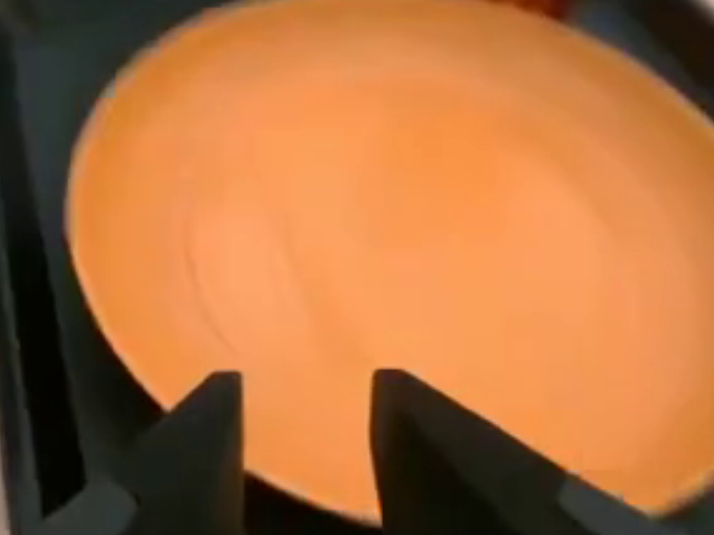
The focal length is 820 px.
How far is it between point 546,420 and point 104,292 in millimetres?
148

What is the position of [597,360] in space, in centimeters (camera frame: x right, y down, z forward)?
(7.9, 3.1, 29.2)

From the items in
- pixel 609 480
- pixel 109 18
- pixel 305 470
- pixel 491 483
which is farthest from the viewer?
pixel 109 18

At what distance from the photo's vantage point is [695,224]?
0.322 m

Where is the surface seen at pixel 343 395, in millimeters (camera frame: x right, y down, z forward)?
(-6, 42, 269)

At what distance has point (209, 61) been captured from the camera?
0.326m

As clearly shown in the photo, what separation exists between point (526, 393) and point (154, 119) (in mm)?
166

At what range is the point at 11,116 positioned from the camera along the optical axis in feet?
1.057

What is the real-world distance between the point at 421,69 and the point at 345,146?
0.054 meters

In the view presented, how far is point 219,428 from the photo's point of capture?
3.30 inches

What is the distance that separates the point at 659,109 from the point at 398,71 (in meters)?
0.105

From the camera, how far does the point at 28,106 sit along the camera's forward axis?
0.334 metres

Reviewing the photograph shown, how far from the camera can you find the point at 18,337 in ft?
0.811

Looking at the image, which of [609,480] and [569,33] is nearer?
[609,480]

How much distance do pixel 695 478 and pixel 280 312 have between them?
0.135 metres

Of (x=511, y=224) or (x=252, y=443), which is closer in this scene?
(x=252, y=443)

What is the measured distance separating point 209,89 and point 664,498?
0.706ft

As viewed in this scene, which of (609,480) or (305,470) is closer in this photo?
(305,470)

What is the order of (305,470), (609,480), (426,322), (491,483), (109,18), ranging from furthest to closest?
(109,18) > (426,322) > (609,480) > (305,470) > (491,483)

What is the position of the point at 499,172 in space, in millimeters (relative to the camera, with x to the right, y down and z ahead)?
(56, -39, 348)

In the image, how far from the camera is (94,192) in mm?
270

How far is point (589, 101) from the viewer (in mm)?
353

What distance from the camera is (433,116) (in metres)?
0.359
